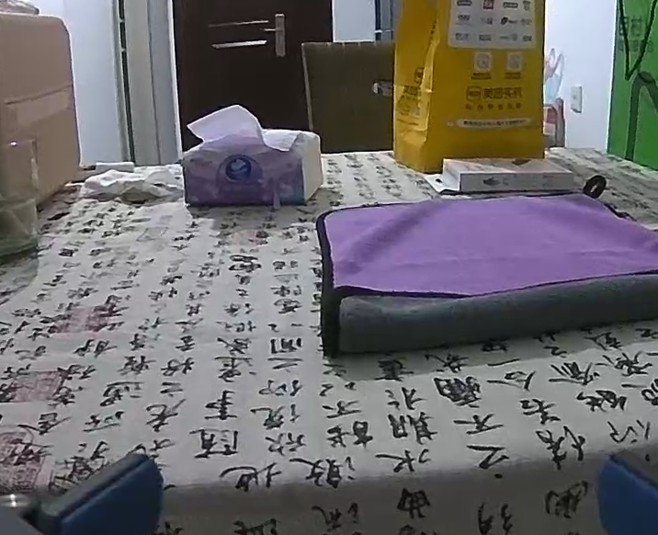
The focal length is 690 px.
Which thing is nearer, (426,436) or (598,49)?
(426,436)

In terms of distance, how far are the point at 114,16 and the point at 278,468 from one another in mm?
3893

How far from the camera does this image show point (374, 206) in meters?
0.670

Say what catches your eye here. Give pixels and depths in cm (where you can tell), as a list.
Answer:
- yellow bag (472, 46): 78.6 cm
- grey underside (508, 312): 38.2 cm
- suitcase (9, 99): 65.0 cm
- glass (0, 207)
- patterned tablecloth (199, 397): 33.6 cm

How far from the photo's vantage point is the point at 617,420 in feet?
0.948

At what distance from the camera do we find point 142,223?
2.236ft

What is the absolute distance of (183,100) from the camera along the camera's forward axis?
500.0cm

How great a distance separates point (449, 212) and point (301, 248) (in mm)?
155

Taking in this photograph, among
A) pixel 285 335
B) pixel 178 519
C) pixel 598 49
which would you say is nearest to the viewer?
pixel 178 519

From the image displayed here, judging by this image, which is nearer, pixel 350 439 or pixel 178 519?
pixel 178 519

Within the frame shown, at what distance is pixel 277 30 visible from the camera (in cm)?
487.6

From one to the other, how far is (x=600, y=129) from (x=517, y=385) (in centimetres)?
194.9

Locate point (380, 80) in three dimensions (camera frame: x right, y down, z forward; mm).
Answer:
(115, -429, 1534)

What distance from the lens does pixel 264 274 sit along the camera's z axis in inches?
20.34

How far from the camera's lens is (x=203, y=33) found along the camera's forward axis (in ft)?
16.017

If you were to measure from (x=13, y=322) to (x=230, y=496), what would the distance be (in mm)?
259

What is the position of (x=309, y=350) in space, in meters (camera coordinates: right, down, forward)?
(-0.011, 0.046, 0.384)

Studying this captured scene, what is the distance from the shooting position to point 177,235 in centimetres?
62.7
